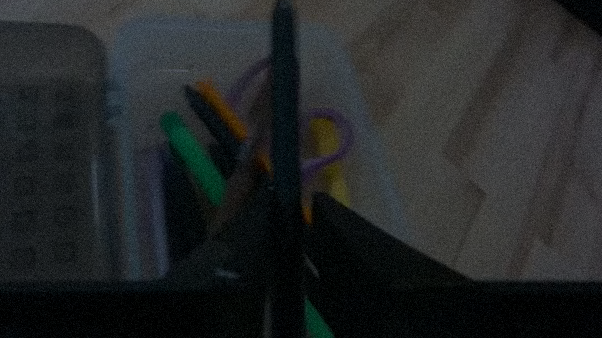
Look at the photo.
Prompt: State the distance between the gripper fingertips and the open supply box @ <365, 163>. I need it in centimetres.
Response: 13.5 cm

